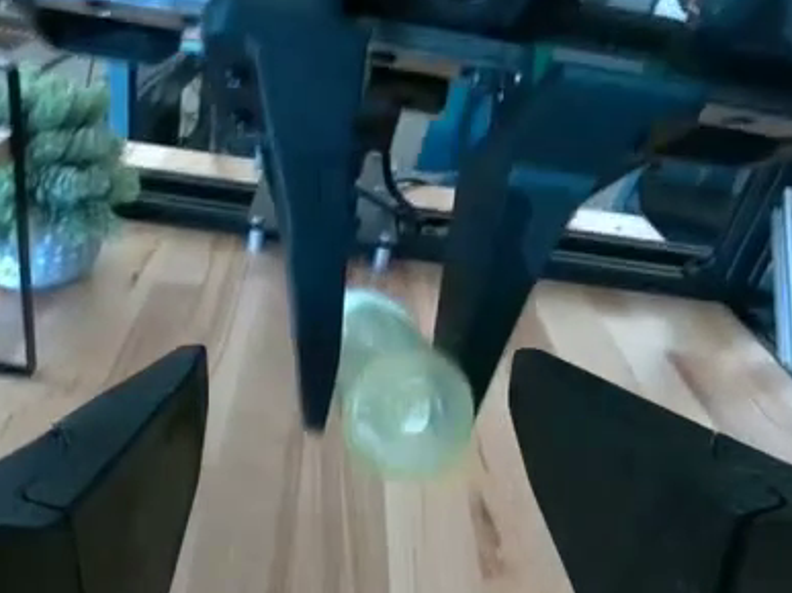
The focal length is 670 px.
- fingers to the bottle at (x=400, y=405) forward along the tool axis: 0.011 m
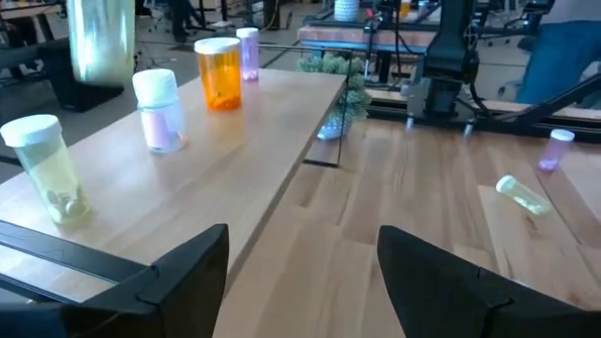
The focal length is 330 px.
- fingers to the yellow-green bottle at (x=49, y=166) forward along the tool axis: 0.080 m
